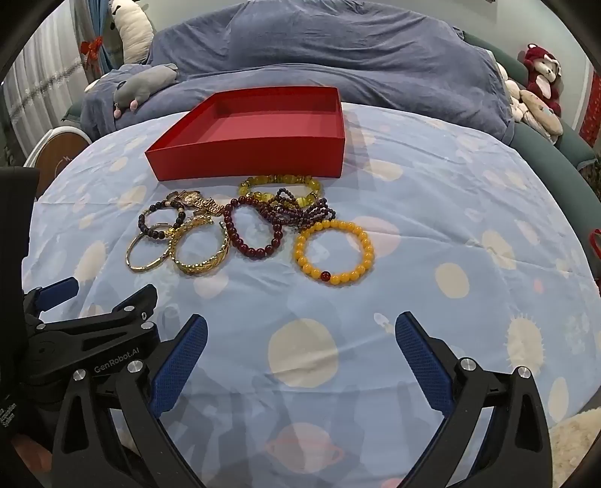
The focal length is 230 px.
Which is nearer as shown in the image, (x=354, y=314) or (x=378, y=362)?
(x=378, y=362)

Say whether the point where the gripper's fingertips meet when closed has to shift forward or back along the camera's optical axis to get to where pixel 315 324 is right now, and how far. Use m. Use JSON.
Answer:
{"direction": "forward", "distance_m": 0.022}

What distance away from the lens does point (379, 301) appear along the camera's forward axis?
15.9 cm

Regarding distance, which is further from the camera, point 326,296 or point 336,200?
point 336,200

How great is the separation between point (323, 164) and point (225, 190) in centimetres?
10.9

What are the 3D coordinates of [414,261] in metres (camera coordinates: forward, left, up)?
(0.178, -0.094, -0.007)

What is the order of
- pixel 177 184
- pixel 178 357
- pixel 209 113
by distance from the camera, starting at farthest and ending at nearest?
pixel 209 113 > pixel 177 184 > pixel 178 357

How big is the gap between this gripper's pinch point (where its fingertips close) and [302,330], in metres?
0.025

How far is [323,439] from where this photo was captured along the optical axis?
0.105 metres

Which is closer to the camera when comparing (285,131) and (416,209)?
(416,209)

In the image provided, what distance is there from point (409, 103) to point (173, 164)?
2.890ft

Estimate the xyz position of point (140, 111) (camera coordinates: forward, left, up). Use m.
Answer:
(0.773, 0.788, 0.688)

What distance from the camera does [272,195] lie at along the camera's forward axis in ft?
0.718

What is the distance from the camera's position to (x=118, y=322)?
9.2 centimetres

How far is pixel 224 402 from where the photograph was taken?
0.119m

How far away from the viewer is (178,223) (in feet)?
0.677

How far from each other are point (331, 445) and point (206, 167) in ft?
0.945

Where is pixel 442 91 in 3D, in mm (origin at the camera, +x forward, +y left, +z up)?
(714, -635, 724)

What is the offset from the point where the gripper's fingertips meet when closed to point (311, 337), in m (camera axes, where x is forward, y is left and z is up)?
(0.016, -0.006, -0.019)

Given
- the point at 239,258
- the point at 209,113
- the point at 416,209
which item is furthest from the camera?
the point at 209,113

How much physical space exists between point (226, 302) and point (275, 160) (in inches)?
6.10

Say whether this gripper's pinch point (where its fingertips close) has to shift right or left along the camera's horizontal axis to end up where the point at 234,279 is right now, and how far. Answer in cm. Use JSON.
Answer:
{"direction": "left", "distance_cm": 5.3}

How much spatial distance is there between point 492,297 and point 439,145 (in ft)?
0.915

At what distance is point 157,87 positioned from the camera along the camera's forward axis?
836mm

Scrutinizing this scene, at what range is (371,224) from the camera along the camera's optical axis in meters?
0.203

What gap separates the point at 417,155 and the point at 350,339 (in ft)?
0.902

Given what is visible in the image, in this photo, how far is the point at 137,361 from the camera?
63 millimetres
